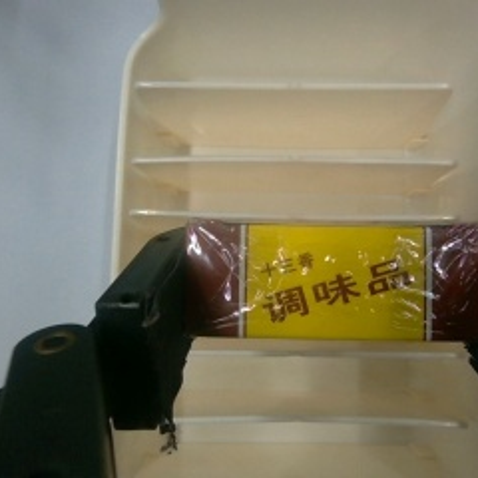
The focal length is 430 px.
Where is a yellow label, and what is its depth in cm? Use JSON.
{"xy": [333, 277], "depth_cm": 7.2}
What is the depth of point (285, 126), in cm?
20.2
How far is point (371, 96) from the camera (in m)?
0.17
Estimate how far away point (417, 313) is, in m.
0.07
